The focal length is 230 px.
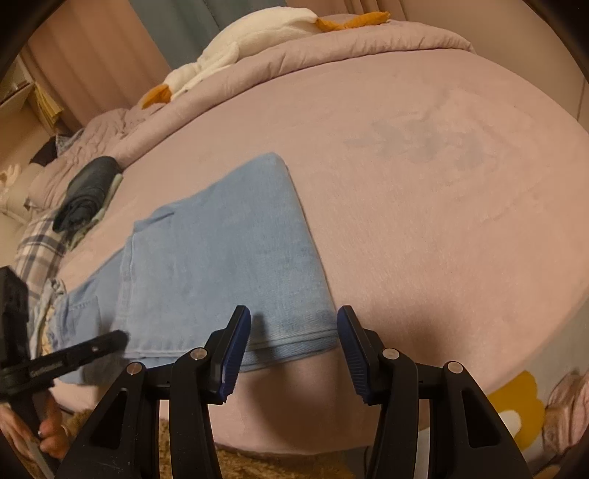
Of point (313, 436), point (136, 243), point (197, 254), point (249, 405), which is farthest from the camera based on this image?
point (136, 243)

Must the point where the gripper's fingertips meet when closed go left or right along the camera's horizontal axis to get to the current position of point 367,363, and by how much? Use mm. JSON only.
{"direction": "right", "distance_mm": 25}

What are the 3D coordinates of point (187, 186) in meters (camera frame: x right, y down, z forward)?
(-0.157, -0.096, 0.295)

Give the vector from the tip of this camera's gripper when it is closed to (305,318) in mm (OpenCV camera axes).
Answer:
(6, 5, 11)

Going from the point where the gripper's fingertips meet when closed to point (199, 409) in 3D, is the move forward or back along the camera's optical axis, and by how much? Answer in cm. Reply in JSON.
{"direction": "back", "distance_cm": 8.0}

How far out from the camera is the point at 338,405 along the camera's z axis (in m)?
0.113

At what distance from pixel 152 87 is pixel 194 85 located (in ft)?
2.801

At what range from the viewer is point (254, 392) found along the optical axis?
0.434 feet

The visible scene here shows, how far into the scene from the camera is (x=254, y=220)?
0.622 feet

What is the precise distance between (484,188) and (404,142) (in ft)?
0.318

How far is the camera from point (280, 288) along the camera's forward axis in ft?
0.509

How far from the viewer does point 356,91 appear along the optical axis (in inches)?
11.41

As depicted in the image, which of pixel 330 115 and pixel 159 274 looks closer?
pixel 159 274

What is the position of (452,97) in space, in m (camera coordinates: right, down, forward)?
(0.234, -0.231, 0.215)

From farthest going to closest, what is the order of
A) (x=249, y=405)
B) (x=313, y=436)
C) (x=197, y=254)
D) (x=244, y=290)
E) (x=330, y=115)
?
(x=330, y=115) → (x=197, y=254) → (x=244, y=290) → (x=249, y=405) → (x=313, y=436)

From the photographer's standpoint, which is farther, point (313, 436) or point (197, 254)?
point (197, 254)

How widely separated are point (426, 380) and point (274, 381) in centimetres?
10.1

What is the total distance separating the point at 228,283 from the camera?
0.558 ft

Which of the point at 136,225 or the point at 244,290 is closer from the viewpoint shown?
the point at 244,290

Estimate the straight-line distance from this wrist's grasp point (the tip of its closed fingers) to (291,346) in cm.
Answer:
2.4

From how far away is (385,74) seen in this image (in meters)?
0.306

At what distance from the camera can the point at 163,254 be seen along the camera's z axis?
21.2 cm

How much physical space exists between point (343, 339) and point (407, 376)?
4.5cm

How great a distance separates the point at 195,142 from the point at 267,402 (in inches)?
17.88

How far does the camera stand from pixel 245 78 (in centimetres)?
44.3

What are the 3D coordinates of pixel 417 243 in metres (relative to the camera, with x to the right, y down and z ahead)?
(0.087, -0.007, 0.145)

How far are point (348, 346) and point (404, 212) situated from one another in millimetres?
116
